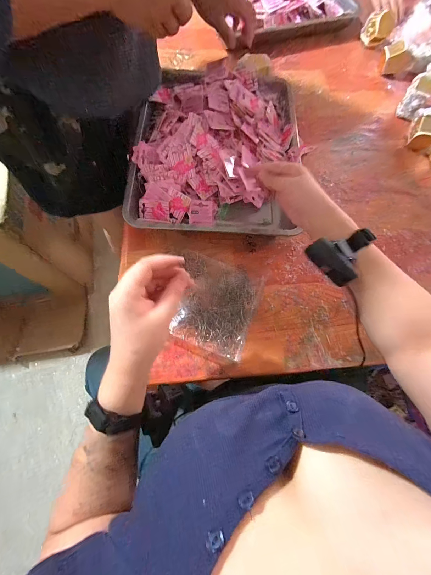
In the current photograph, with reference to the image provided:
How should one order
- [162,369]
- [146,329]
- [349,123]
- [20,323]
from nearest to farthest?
[146,329] → [162,369] → [349,123] → [20,323]

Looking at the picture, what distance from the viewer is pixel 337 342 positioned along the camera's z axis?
0.44m

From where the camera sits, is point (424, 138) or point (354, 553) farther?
point (424, 138)

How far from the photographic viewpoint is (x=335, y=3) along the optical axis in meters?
0.71

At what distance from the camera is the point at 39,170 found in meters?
0.48

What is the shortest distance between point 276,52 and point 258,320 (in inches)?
31.65

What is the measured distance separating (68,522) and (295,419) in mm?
266

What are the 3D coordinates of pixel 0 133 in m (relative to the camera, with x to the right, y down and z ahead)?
(-0.367, -0.262, 0.425)

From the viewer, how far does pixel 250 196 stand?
0.51 m

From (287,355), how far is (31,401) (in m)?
1.14

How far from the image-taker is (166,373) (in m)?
0.41

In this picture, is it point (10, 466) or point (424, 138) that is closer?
point (424, 138)

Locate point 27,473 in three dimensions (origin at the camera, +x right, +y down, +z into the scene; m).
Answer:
(-0.735, 0.726, 0.973)

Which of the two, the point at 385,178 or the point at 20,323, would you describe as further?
the point at 20,323

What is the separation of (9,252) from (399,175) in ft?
3.70

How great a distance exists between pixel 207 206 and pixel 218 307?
203 mm

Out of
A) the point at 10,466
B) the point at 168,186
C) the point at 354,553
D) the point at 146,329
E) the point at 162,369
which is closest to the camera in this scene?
the point at 354,553

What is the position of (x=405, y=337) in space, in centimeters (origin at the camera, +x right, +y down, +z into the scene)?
(22.5, 5.9, 29.6)

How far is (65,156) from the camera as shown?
47.5 cm

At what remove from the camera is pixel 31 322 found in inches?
44.40

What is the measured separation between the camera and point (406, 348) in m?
0.29

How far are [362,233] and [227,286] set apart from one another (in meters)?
0.23

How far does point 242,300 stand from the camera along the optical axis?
45.7 cm
